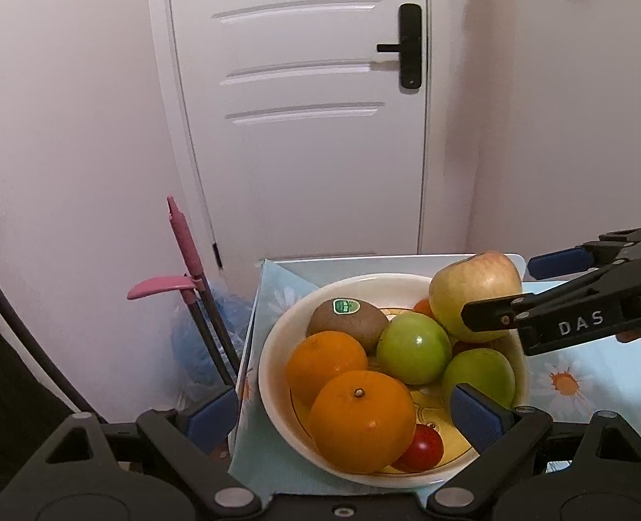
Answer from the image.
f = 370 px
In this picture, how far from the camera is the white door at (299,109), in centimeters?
110.7 cm.
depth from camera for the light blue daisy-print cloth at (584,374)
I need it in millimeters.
262 mm.
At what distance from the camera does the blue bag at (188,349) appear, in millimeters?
894 mm.
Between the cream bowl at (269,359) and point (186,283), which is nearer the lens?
The cream bowl at (269,359).
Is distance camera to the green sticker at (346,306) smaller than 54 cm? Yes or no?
Yes.
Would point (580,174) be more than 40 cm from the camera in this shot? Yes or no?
Yes.
